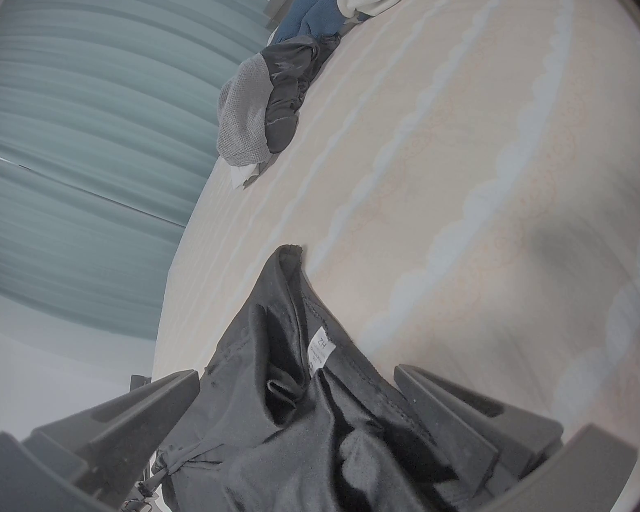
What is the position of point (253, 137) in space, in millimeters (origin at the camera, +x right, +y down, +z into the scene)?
(-88, -167, 264)

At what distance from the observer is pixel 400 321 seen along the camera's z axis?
0.327 ft

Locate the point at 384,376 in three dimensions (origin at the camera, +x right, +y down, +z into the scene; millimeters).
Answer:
(33, 59, 95)

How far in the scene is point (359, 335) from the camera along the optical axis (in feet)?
0.373

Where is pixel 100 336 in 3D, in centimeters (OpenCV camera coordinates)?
(-239.6, 87.5, 148.4)

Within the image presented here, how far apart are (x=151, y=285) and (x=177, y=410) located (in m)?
2.120

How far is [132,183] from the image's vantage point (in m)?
1.088

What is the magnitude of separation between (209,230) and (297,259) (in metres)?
0.431

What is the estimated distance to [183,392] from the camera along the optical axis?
6.6 centimetres

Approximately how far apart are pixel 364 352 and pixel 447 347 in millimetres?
44

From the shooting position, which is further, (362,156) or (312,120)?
(312,120)

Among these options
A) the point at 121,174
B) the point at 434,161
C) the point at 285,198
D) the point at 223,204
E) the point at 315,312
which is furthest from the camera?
the point at 121,174

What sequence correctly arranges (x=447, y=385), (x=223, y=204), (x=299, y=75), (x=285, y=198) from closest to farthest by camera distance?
1. (x=447, y=385)
2. (x=285, y=198)
3. (x=299, y=75)
4. (x=223, y=204)

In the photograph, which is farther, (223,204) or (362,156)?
(223,204)

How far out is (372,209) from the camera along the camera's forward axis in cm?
13.6

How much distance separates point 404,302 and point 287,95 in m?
0.355

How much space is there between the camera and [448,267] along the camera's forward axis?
92 mm

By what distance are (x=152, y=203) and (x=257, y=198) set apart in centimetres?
148.5

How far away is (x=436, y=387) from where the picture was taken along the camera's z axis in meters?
0.065

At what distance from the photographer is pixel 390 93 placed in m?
0.156

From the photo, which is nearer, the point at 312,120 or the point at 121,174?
the point at 312,120

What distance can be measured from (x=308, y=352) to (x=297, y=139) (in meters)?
0.259

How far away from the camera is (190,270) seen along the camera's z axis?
55.1 cm
